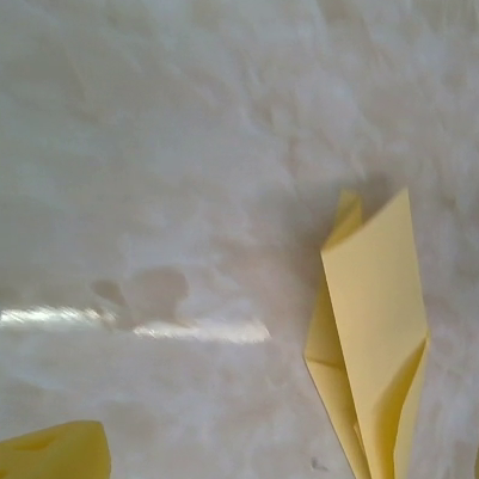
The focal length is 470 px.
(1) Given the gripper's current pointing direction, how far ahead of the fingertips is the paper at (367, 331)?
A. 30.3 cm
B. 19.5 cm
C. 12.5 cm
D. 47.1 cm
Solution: C
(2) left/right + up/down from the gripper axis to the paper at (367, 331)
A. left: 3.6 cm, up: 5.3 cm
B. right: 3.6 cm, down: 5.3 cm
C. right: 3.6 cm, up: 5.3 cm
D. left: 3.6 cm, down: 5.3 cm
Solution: B
